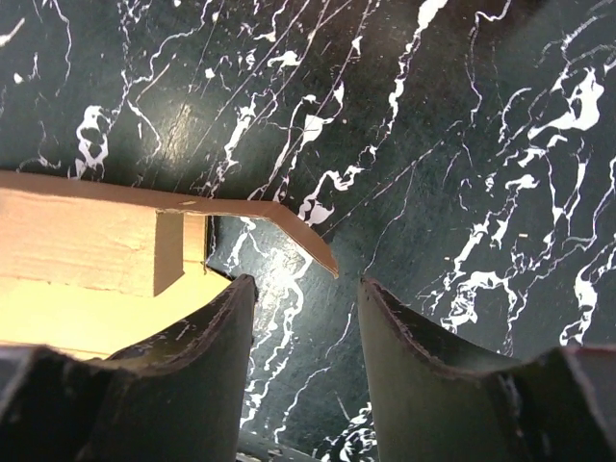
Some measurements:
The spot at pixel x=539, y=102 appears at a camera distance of 259 millimetres.
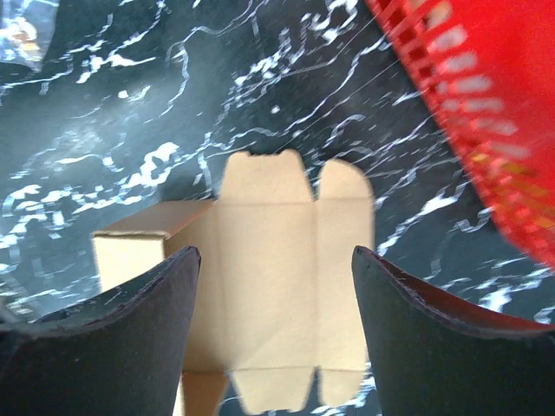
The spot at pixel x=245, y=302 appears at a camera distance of 327 millimetres.
